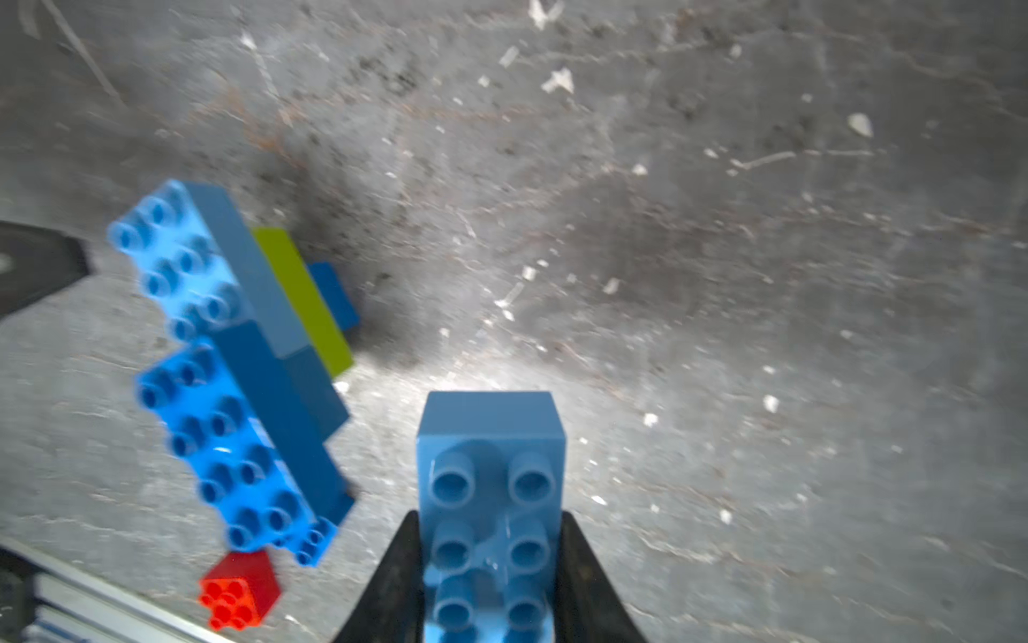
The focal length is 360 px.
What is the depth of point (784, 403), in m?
0.16
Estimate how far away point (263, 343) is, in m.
0.12
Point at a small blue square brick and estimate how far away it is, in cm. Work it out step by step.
Pixel: (490, 438)
Opposite edges: (420, 517), (560, 517)
Apparent span = 560 - 420 = 140 px
Actual span ~ 3.1 cm
Depth = focal length * actual span / apparent span = 360 * 3.1 / 140 = 8.0 cm
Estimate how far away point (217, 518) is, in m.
0.23
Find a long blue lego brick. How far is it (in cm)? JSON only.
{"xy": [223, 394], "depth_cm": 10.9}
